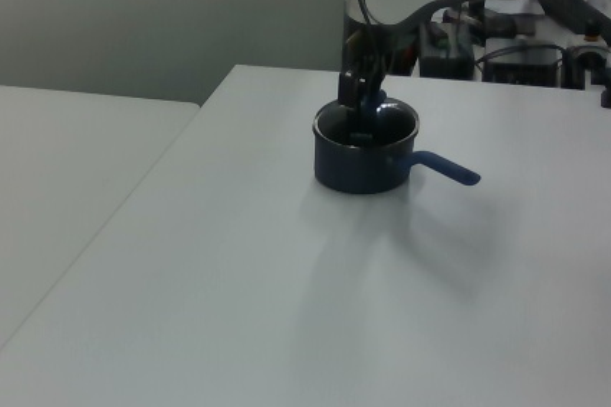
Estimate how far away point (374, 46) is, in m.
1.32
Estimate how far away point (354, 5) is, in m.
1.28
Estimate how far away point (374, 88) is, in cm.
144.3
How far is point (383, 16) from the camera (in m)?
1.15
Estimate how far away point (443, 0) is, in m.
1.09
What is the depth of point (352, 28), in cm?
131.6
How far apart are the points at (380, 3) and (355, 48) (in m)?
0.20
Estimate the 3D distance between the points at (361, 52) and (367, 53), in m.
0.009
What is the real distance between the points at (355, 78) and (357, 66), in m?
0.03
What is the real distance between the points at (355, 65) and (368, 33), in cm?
6.0
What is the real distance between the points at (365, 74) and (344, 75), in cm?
4.3
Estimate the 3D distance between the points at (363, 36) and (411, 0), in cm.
20.1
